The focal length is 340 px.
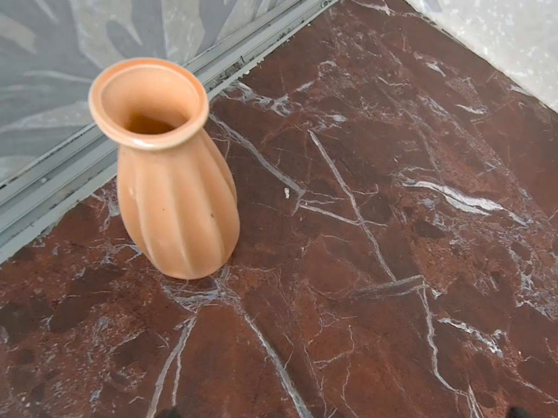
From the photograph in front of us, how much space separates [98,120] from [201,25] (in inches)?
11.12

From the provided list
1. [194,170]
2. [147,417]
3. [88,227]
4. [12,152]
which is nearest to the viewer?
[194,170]

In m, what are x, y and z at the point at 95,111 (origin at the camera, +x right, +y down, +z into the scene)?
(-0.060, -0.030, 0.133)

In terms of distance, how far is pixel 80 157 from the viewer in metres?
0.309

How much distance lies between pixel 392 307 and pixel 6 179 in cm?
31.1

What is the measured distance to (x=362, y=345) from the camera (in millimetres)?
227

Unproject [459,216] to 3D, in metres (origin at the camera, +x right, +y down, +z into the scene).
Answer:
(0.159, 0.006, 0.282)

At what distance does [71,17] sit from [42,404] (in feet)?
0.772

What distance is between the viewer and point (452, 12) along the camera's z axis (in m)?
0.408

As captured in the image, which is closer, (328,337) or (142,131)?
(142,131)

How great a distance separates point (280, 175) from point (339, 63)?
0.140 meters

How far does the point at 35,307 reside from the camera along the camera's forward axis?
22.7cm

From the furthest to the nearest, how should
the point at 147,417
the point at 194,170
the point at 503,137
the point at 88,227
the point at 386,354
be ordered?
the point at 503,137 → the point at 88,227 → the point at 386,354 → the point at 147,417 → the point at 194,170

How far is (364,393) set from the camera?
214 mm

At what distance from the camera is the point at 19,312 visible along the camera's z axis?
225mm

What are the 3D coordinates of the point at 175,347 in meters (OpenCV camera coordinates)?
(-0.061, 0.080, 0.220)

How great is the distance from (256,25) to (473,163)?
0.284 metres

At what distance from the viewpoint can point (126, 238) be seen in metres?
0.249

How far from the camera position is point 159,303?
0.760 feet

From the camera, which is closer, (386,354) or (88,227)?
(386,354)

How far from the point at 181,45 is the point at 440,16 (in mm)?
307

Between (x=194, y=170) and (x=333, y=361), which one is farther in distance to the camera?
(x=333, y=361)

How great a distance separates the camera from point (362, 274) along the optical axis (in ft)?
0.823
